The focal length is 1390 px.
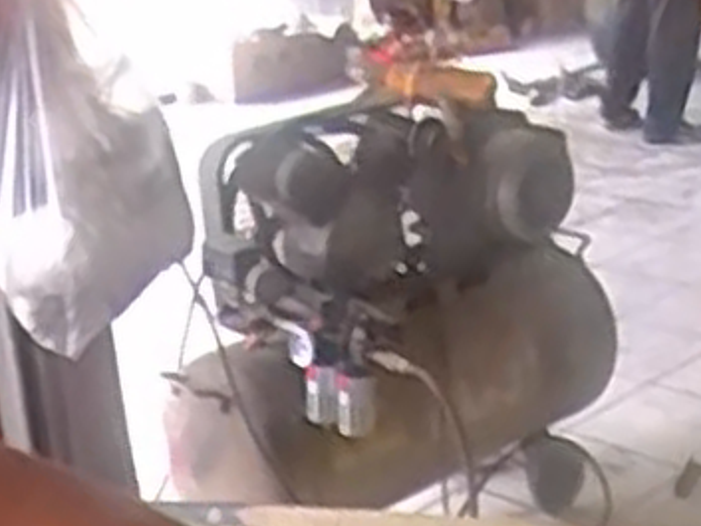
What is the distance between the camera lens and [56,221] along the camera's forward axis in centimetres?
134.7

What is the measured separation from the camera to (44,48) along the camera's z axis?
139.2cm

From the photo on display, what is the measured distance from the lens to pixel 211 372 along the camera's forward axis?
2.253 meters

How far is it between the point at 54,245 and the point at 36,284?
4.8cm

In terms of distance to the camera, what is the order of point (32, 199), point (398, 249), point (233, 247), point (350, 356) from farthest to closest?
point (398, 249) → point (233, 247) → point (350, 356) → point (32, 199)

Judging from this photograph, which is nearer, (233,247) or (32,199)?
(32,199)

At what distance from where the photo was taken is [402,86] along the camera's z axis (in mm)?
2624

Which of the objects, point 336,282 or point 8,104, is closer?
point 8,104

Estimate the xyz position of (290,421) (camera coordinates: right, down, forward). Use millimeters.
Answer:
(-97, 259, 2262)

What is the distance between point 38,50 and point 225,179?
1.093 meters

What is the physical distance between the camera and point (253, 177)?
2.337 m

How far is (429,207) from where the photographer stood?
266.2 centimetres

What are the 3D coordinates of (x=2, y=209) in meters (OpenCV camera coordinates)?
(-0.343, -0.053, 1.386)

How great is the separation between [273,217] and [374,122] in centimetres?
31.9

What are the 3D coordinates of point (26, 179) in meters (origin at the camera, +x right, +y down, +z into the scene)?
(-0.314, -0.081, 1.363)

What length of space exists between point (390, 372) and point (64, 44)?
78.9 centimetres

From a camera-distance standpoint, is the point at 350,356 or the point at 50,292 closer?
the point at 50,292

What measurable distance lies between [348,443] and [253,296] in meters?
0.302

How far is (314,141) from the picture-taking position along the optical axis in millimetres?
2631

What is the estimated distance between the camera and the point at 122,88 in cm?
144.1

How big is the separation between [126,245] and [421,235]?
1.357 m

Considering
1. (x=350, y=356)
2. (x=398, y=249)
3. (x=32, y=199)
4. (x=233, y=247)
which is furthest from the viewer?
(x=398, y=249)

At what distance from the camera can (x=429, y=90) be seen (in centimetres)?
264.4
